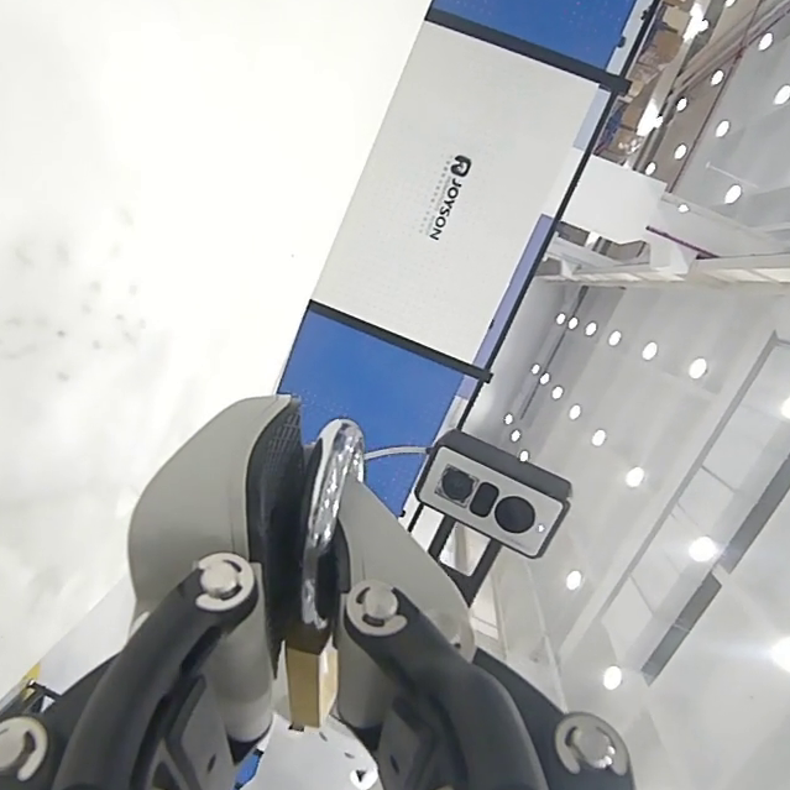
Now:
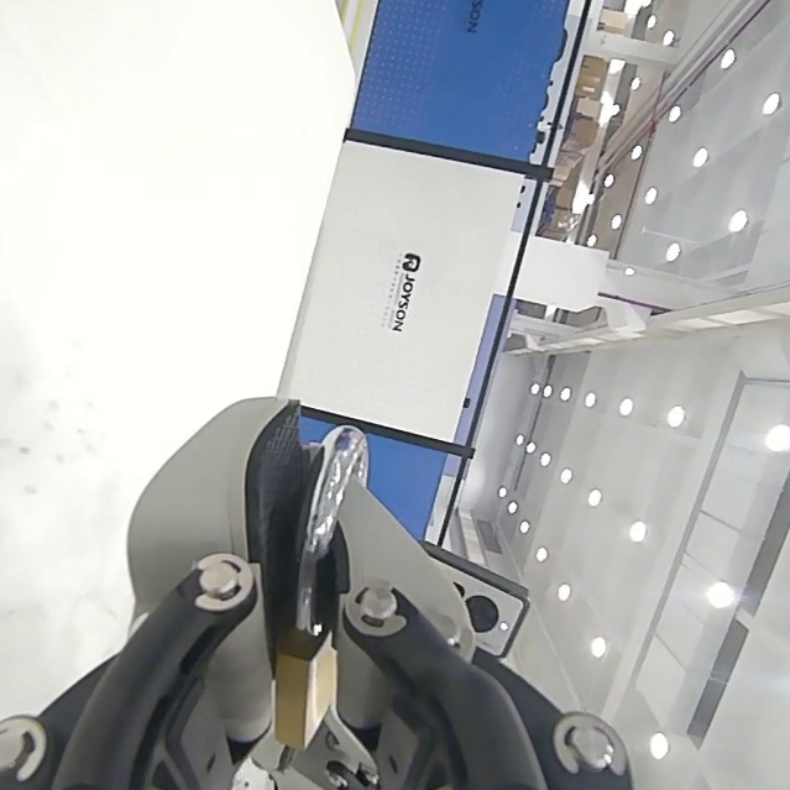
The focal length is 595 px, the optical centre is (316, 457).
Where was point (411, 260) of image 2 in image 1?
[460, 163]
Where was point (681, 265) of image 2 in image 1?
[739, 209]
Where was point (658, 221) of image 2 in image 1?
[724, 158]
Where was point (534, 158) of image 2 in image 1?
[612, 67]
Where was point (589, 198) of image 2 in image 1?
[656, 121]
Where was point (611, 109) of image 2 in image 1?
[699, 24]
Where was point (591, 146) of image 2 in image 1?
[670, 63]
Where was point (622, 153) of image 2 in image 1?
[701, 76]
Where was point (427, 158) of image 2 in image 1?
[496, 49]
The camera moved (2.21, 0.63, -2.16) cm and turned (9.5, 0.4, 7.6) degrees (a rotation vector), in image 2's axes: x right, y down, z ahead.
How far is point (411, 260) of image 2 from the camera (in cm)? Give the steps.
Match in image 1: (460, 163)
Lens distortion: small
With the camera's turn undone = (460, 163) rotated by (-9.5, -0.4, -7.6) degrees = (415, 263)
Shift in x = 415 - 411 = 4 px, too small to triangulate
Depth by eye: about 274.8 cm
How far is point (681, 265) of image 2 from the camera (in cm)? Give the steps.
Match in image 1: (739, 209)
Lens distortion: too large to triangulate
Depth by eye: about 908.0 cm
